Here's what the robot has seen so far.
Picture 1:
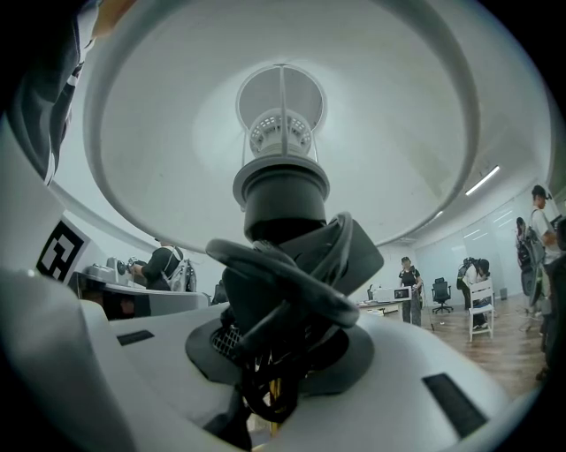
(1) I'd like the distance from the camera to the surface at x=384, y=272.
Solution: About 13.1ft.
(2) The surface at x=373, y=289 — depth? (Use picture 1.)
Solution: The depth is 11.5ft.
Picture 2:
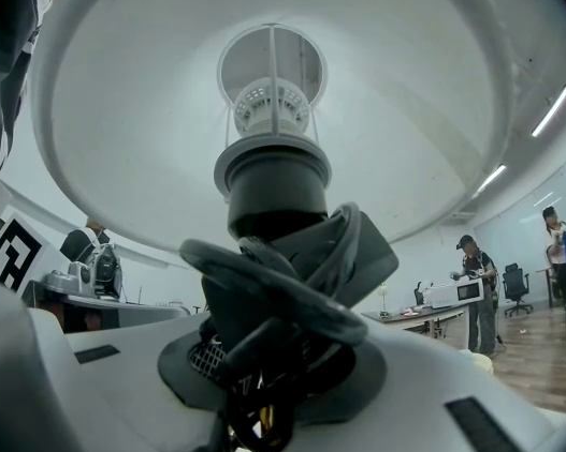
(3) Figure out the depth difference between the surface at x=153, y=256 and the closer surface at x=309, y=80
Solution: Close to 2.9ft.
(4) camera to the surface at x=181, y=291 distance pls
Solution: It's about 10.5ft away.
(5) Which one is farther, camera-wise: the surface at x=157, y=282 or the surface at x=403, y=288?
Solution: That's the surface at x=403, y=288.
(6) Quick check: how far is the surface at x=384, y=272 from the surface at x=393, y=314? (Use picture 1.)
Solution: Estimated: 4.9ft.
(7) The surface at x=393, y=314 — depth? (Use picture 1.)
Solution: Its depth is about 9.9ft.
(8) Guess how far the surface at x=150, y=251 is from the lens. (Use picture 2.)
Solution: The camera is 8.1ft from the surface at x=150, y=251.
